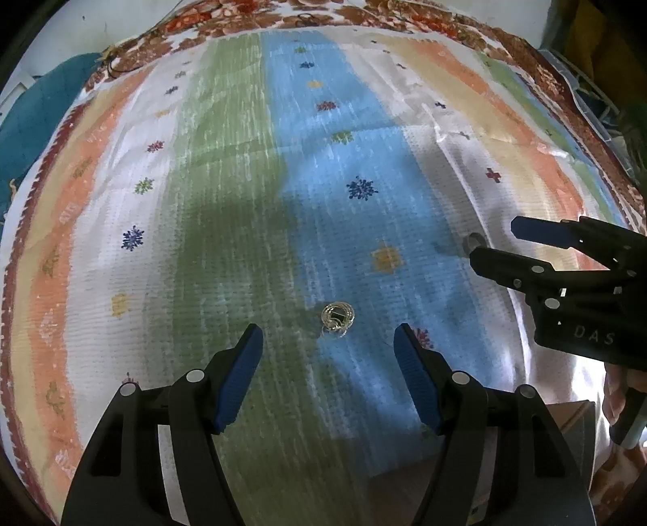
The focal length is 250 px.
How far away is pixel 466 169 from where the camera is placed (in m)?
0.194

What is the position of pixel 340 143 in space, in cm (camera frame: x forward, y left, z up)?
(19.6, -1.1, 10.7)

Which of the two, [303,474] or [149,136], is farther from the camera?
[149,136]

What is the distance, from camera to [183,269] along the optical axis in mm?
148

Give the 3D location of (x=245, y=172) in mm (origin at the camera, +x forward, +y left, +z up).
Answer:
(183, 66, 76)

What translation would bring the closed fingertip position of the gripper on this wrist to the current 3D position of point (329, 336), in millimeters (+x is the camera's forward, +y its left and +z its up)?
(10, -1, -5)

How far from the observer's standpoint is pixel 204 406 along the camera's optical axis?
64mm

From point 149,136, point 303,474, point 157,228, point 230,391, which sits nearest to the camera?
point 230,391

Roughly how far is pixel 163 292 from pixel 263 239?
0.258 ft

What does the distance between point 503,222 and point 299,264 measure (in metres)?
0.178

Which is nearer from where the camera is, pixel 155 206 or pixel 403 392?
pixel 403 392

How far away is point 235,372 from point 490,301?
6.68 inches

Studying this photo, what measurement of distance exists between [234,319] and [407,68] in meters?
0.398

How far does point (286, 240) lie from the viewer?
0.536ft

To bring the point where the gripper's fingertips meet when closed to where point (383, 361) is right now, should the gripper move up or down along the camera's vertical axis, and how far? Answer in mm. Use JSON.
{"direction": "down", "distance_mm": 21}

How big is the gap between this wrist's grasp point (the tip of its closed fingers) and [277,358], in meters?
0.033

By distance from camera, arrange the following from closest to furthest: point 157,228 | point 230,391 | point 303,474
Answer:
point 230,391, point 303,474, point 157,228

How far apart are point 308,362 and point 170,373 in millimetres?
86

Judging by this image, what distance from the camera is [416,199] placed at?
0.180m

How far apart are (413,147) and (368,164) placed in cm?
5.3

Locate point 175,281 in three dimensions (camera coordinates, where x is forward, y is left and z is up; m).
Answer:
(0.143, 0.101, -0.009)

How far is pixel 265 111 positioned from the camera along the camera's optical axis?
21.2cm

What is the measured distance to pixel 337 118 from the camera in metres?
0.210

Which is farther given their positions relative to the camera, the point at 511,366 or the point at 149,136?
the point at 149,136

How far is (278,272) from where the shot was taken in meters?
0.154

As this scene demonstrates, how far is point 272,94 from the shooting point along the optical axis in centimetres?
22.4

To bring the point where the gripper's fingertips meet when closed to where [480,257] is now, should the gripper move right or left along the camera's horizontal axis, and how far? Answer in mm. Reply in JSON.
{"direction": "right", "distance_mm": 87}
